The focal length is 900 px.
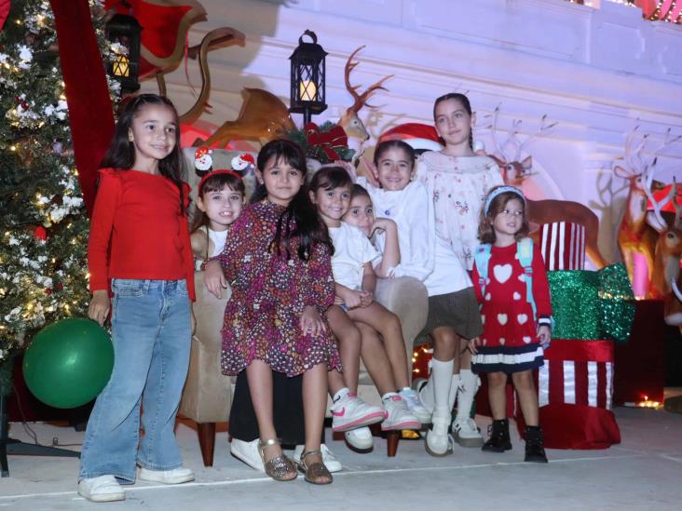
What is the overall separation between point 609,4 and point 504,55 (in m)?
1.87

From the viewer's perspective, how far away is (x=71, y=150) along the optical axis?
358 cm

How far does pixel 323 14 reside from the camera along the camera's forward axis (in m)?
7.78

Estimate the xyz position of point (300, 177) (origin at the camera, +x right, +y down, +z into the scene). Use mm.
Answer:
(-152, -294, 3383)

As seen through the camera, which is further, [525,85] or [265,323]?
[525,85]

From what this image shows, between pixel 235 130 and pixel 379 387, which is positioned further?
pixel 235 130

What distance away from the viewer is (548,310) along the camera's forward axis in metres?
3.84

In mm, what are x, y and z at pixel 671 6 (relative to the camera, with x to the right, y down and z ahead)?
(4008, -3030, 10922)

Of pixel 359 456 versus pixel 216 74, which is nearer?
pixel 359 456

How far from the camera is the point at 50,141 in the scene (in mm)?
3512

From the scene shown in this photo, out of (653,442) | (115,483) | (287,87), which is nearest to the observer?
(115,483)

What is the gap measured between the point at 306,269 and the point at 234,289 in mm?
276

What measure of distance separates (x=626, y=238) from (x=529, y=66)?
2.01 metres

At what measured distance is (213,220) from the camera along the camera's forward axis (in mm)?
3906

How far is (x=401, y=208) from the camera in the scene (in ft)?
13.1

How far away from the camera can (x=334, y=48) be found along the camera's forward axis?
7.82m

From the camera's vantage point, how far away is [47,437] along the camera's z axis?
14.0 feet

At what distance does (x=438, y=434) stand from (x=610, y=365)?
4.79 feet

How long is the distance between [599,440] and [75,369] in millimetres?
2483

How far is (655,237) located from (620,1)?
2977 millimetres

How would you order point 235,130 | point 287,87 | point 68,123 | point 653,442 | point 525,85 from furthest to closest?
point 525,85 → point 287,87 → point 235,130 → point 653,442 → point 68,123

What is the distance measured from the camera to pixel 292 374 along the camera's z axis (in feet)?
10.3

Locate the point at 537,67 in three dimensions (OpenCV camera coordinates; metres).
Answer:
(2.02, -1.94, 9.27)
